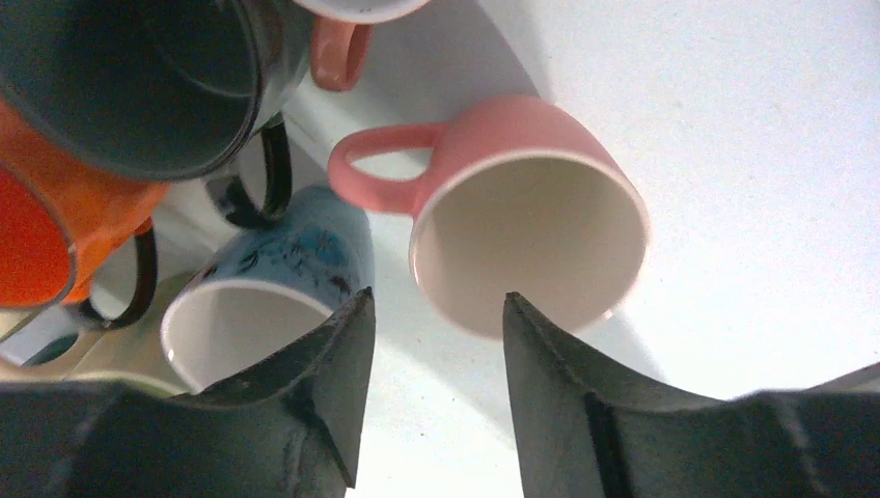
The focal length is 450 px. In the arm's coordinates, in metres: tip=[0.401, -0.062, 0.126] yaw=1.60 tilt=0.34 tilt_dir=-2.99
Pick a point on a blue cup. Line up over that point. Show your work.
Blue cup: pixel (285, 274)
Going straight down, the gripper lands at: (441, 264)
Error right in the picture ≈ -0.058 m
Error up in the picture ≈ -0.005 m
Picture right, in the arm's axes = (cos(yaw), sin(yaw)) = (cos(1.60), sin(1.60)) = (-0.029, 1.000)
Picture up, in the arm's axes = (-sin(yaw), cos(yaw)) = (-1.000, -0.029)
Move = error right × picture right + error up × picture up = -0.058 × (-0.029, 1.000) + (-0.005) × (-1.000, -0.029) = (0.007, -0.058) m
Target = tip + move = (0.401, -0.062) + (0.007, -0.058) = (0.408, -0.120) m
Length of the move = √(0.007² + (-0.058)²) = 0.058 m
Lined up before the move (within 0.02 m)? 0.058 ≥ 0.02, so no
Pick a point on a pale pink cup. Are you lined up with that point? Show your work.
Pale pink cup: pixel (523, 204)
Going straight down, the gripper lands at: (441, 264)
Error right in the picture ≈ 0.041 m
Error up in the picture ≈ -0.011 m, ignoring height (the point only appears above the landing spot because of the viewpoint)
Picture right, in the arm's axes = (cos(yaw), sin(yaw)) = (cos(1.60), sin(1.60)) = (-0.029, 1.000)
Picture up, in the arm's axes = (-sin(yaw), cos(yaw)) = (-1.000, -0.029)
Move = error right × picture right + error up × picture up = 0.041 × (-0.029, 1.000) + (-0.011) × (-1.000, -0.029) = (0.010, 0.041) m
Target = tip + move = (0.401, -0.062) + (0.010, 0.041) = (0.411, -0.021) m
Length of the move = √(0.010² + 0.041²) = 0.042 m
Lined up (within 0.02 m)? 0.042 ≥ 0.02, so no
